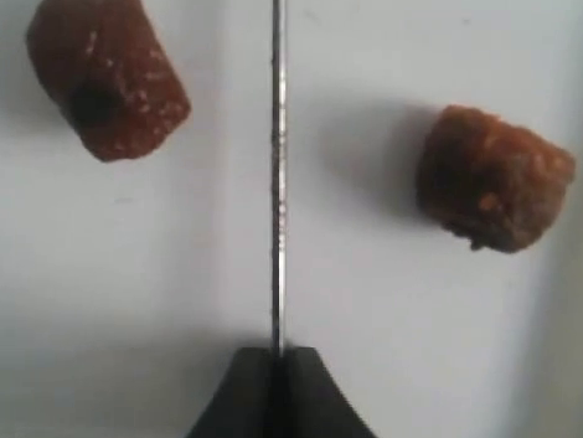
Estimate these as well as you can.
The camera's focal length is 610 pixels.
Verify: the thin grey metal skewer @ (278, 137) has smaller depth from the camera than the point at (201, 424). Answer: no
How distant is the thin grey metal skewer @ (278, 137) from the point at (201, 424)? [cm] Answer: 5.3 centimeters
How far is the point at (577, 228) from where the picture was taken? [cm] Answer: 12.0 centimeters
